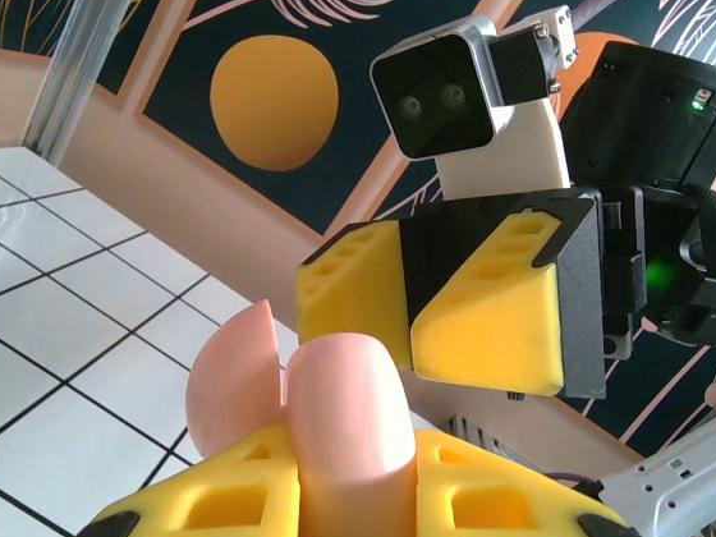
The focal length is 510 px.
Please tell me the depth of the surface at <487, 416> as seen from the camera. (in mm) 763
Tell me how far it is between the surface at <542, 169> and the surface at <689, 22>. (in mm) 572
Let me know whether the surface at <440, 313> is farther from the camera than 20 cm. no
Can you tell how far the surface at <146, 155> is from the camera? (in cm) 71.8
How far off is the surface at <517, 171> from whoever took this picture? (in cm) 18.7
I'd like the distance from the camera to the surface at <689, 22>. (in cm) 58.8
